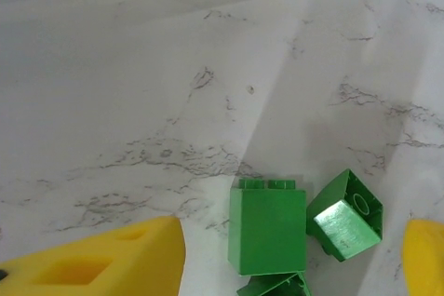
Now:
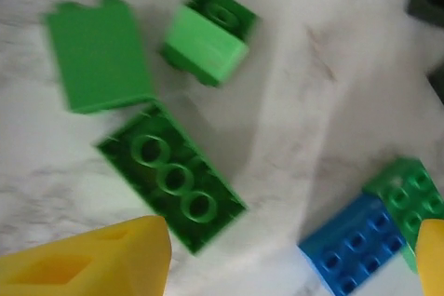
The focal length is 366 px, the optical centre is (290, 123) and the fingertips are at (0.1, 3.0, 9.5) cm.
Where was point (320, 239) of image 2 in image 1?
out of view
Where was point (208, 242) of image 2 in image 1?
out of view
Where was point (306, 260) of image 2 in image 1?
out of view
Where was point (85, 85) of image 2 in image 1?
[258, 255]
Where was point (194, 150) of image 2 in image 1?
out of view
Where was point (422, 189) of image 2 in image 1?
out of view
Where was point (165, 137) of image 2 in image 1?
out of view
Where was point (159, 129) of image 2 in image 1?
out of view
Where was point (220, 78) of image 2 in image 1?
[346, 256]
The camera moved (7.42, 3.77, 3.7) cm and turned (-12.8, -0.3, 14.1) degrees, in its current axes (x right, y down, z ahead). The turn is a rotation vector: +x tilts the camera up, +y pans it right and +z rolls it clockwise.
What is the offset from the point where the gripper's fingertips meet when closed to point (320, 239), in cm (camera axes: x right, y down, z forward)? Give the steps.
Same point in image 1: out of view, so can't triangulate
Estimated depth ≈ 18.6 cm
Right of the camera = (x − centre x) × depth ÷ focal length = (320 − 290) × 18.6 ÷ 366 = 1.5 cm
Down from the camera = (y − centre y) × depth ÷ focal length = (239 − 123) × 18.6 ÷ 366 = 5.9 cm
Offset = (right, down, depth) − fingertips = (1.5, 5.9, 18.6) − (0.1, 3.0, 9.5) = (1.4, 2.9, 9.1) cm
Is that point where the fingertips would close? no
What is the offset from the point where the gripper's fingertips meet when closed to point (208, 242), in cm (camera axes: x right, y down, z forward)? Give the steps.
Same point in image 1: out of view, so can't triangulate
Estimated depth ≈ 15.8 cm
Right of the camera = (x − centre x) × depth ÷ focal length = (208 − 290) × 15.8 ÷ 366 = -3.5 cm
Down from the camera = (y − centre y) × depth ÷ focal length = (242 − 123) × 15.8 ÷ 366 = 5.1 cm
Offset = (right, down, depth) − fingertips = (-3.5, 5.1, 15.8) − (0.1, 3.0, 9.5) = (-3.6, 2.1, 6.3) cm
Is that point where the fingertips would close? no
